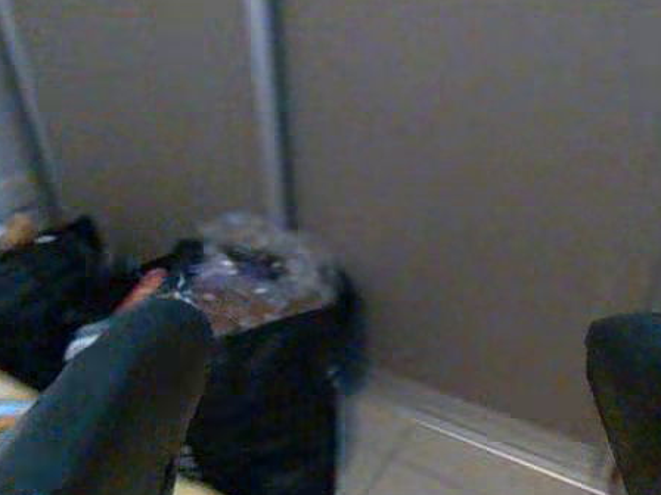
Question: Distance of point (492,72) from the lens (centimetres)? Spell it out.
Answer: Seventy-seven centimetres

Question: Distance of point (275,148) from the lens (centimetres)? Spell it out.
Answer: Ninety-seven centimetres

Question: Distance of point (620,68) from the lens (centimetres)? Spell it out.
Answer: Sixty-nine centimetres

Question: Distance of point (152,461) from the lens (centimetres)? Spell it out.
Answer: Eight centimetres

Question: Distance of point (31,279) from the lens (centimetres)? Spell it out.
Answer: One hundred one centimetres

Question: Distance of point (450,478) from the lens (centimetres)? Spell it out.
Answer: Ninety-five centimetres

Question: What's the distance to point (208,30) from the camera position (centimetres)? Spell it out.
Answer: Ninety-three centimetres

